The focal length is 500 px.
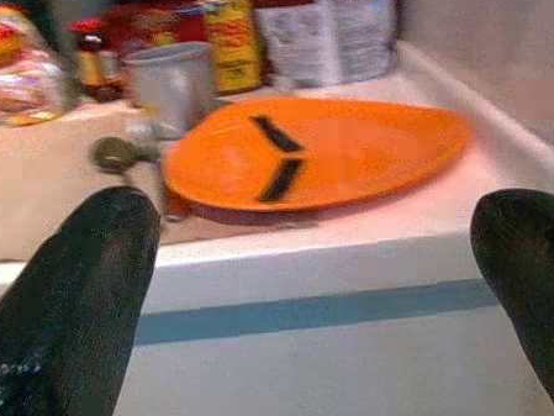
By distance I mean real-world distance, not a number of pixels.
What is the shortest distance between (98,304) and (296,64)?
0.53 m

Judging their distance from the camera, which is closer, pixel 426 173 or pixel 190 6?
pixel 426 173

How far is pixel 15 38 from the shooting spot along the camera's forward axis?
592 mm

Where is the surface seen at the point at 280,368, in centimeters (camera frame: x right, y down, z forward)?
(0.2, 10.3, 33.1)

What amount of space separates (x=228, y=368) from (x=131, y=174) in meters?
0.18

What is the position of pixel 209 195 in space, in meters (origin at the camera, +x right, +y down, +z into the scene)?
(-0.043, -0.008, 0.318)

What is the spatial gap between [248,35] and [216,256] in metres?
0.38

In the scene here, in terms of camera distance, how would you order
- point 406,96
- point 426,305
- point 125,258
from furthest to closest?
point 406,96 > point 426,305 > point 125,258

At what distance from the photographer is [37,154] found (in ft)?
1.65

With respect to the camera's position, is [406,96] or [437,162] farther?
[406,96]

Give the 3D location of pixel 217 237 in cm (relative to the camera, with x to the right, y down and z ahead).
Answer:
(-3.5, 1.7, 29.5)

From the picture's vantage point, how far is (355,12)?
1.774 ft

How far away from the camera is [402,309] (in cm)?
30.6

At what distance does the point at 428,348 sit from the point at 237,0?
42.9 cm

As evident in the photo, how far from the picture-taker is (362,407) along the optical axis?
35.0 centimetres

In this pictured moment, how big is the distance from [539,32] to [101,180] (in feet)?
1.08

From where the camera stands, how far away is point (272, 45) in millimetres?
568

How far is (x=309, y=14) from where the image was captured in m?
0.54

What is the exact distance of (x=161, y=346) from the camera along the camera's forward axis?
32.1 centimetres

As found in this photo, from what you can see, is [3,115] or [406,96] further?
[3,115]

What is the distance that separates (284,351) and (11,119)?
478 millimetres

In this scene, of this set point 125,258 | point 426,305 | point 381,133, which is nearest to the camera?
point 125,258

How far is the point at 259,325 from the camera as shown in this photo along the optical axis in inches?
12.29
